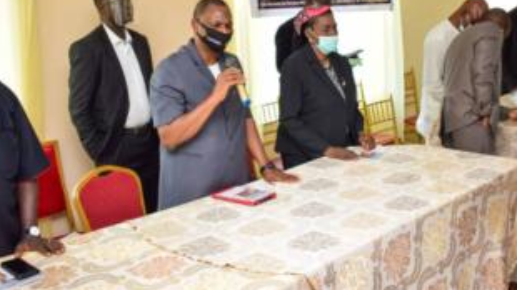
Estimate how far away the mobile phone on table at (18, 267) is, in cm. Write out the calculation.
Opposite edges: (0, 263), (40, 272)
Physical size ≈ 9.6 cm
Apparent size = √((40 - 0)² + (272 - 263)²) = 41 px
Focal length ≈ 600 px
Distance = focal length × physical size / apparent size = 600 × 9.6 / 41 = 140.5 cm
